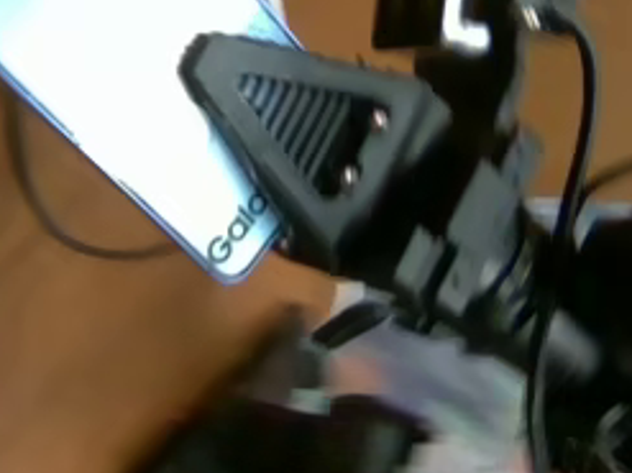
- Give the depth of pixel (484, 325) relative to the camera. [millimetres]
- Roughly 309 millimetres
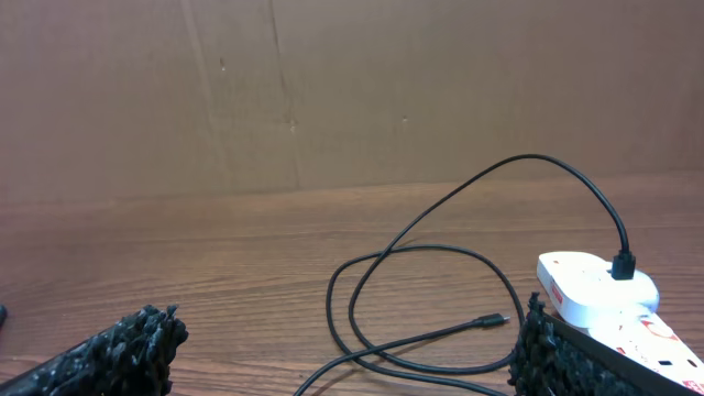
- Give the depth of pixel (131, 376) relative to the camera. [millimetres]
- Roughly 78 millimetres
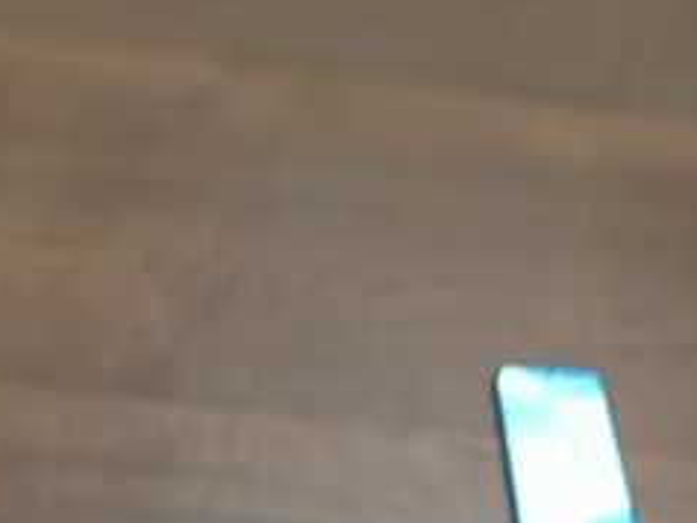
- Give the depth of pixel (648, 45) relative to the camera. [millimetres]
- Roughly 860 millimetres
